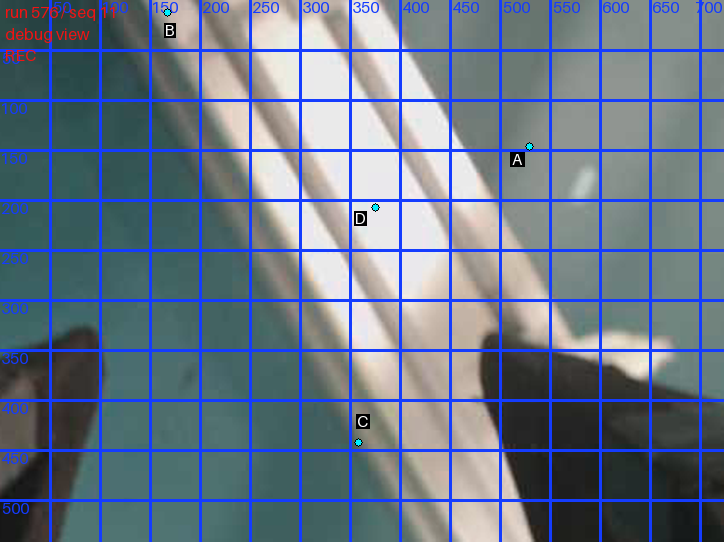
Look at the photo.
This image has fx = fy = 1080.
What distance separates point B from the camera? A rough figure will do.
10in
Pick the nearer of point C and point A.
point C
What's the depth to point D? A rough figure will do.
11in
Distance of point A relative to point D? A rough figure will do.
3in
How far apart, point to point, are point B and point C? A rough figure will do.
5in
